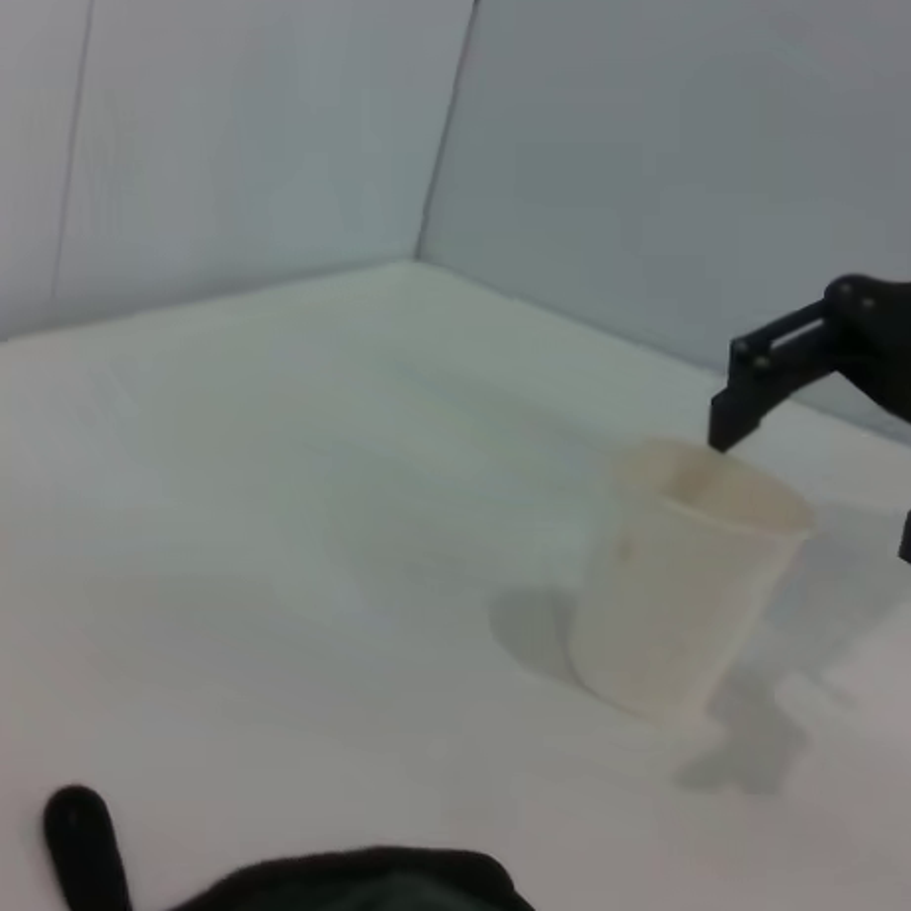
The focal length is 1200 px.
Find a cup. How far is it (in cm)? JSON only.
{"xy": [714, 530], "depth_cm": 38.7}
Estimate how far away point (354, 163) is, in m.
0.822
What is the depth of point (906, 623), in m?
0.559
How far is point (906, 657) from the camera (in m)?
0.527
